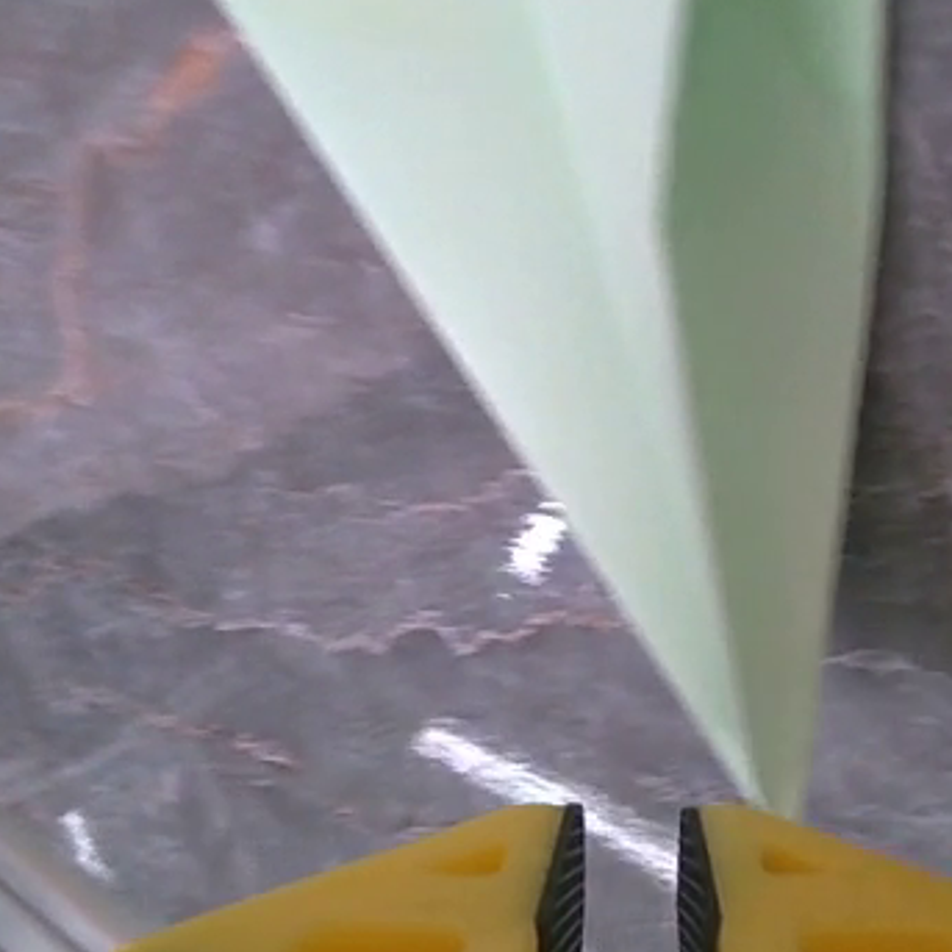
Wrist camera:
[request] How far ahead along the tool axis is the green paper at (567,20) from the TCP?
A: 1.9 in
B: 3.3 in
C: 1.1 in
[reply] A
[request] Is the green paper higher or lower than the gripper's aim point in the wrist camera, and by what distance?
A: 2.5 in down
B: 2.5 in up
[reply] B
[request] How far laterally do the gripper fingers have to travel to be aligned with the green paper, in inches?
[reply] 0.3 in to the left.
